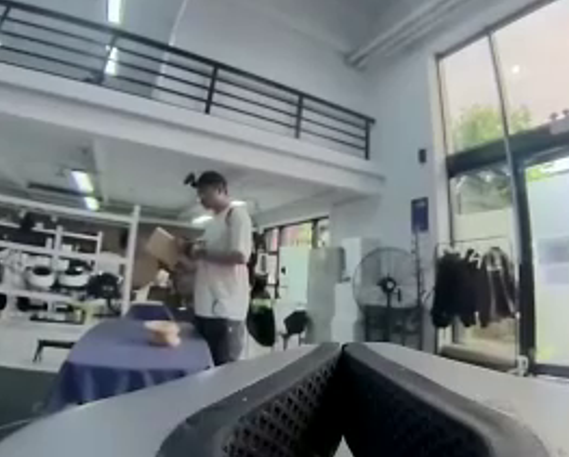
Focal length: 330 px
Which is the closer of the two, pixel <130, 241> or pixel <464, 57>?
Checking pixel <130, 241> against pixel <464, 57>, the one with less depth is pixel <130, 241>.
Let me know whether pixel <215, 133> is farther from the camera than 8 m.
nope
Is pixel <520, 55> at less than 6.3 m from the camera?
yep
Would pixel <59, 336> be farther from the viewpoint than pixel <418, 286>?
nope
Pixel <72, 9>: more than 2 m from the lens or not?
yep
